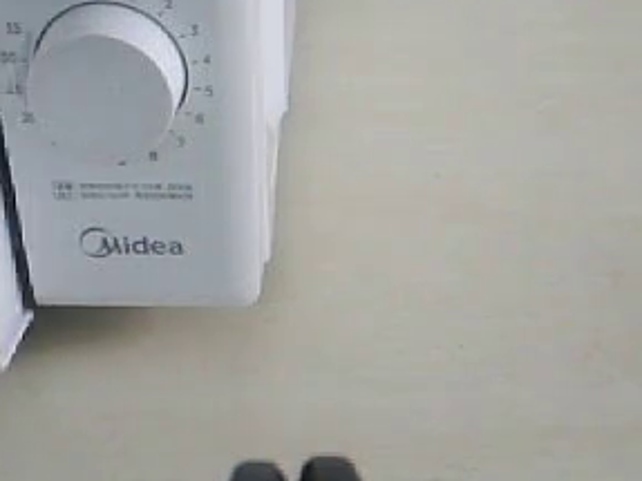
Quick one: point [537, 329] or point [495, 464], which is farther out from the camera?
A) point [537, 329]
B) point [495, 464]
A
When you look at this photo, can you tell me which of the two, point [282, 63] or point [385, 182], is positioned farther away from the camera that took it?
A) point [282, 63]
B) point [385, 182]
B
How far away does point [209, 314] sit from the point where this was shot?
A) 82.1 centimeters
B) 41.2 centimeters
B
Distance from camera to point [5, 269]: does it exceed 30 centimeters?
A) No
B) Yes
B
